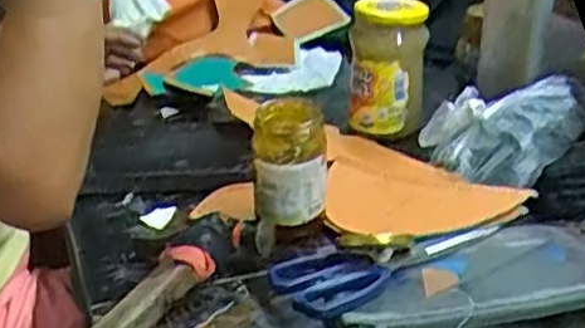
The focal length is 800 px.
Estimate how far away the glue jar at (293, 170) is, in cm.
63.9
